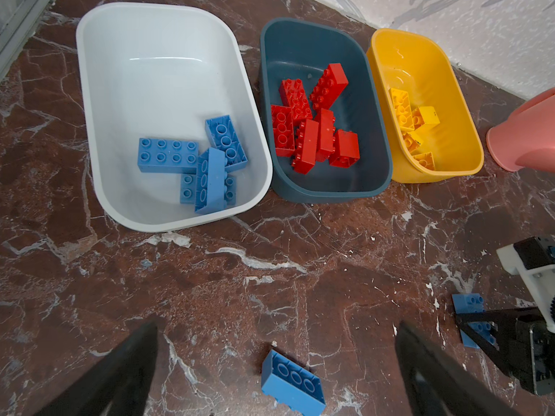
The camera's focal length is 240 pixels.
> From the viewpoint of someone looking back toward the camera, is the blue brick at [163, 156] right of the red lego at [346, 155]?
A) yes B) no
A
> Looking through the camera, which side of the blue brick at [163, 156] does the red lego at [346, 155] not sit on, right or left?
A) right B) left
B
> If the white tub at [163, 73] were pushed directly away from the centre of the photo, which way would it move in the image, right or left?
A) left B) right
A
